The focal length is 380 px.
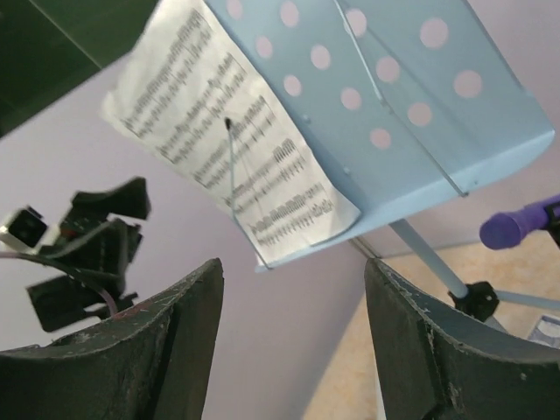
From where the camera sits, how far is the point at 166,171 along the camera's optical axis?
3.181ft

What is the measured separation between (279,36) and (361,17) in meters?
0.081

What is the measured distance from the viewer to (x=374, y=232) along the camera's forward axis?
115.6 centimetres

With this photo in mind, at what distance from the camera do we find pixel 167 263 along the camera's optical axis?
0.916 metres

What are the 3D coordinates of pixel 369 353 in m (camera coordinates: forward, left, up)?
(0.916, -0.222, -0.355)

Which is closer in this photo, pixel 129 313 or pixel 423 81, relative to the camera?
pixel 129 313

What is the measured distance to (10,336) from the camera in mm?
745

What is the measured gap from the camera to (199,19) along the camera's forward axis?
37.2 cm

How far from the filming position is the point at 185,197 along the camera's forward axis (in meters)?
0.977

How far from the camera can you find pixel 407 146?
1.008 feet

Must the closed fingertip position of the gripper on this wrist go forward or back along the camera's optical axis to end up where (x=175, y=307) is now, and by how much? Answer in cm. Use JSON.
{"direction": "back", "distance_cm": 5.4}

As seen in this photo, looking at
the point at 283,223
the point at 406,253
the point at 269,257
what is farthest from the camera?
the point at 406,253

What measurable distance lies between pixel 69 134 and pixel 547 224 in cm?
93.9

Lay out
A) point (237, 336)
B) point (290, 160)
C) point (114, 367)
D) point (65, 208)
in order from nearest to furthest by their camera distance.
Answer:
point (114, 367) < point (290, 160) < point (65, 208) < point (237, 336)

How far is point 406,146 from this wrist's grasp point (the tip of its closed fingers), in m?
0.202

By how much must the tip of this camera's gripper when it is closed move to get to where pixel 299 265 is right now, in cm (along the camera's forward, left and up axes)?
(95.3, -5.3, -14.0)

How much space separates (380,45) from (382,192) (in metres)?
0.133

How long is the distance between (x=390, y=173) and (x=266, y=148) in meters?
0.143

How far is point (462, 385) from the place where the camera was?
6.0cm

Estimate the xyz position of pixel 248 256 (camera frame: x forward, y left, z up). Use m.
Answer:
(1.027, 0.082, -0.126)

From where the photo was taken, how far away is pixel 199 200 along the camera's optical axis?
39.07 inches

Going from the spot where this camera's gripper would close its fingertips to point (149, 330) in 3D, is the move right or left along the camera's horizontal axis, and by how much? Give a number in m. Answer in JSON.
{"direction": "left", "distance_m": 0.033}

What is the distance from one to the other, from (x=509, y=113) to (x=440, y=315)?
219 millimetres

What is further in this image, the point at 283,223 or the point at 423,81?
the point at 283,223

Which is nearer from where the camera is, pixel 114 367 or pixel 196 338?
pixel 114 367

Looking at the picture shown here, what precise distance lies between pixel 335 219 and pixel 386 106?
12.8 centimetres

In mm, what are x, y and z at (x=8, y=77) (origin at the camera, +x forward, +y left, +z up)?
(2171, 1496, 732)
